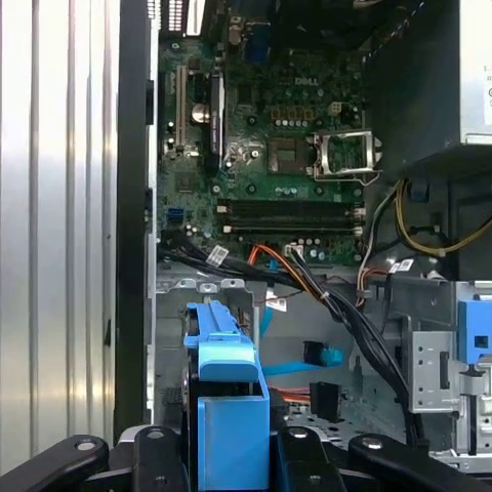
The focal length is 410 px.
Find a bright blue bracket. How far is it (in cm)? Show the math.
Location: (490, 325)
Opposite edges: (490, 300), (490, 354)
Span in pixels = 354 - 300 = 54 px
Real span ≈ 3.9 cm
Distance from the camera = focal length · real span / span in pixels = 410 · 3.9 / 54 = 29.6 cm
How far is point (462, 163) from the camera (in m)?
0.37
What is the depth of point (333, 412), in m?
0.27
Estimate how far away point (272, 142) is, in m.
0.44
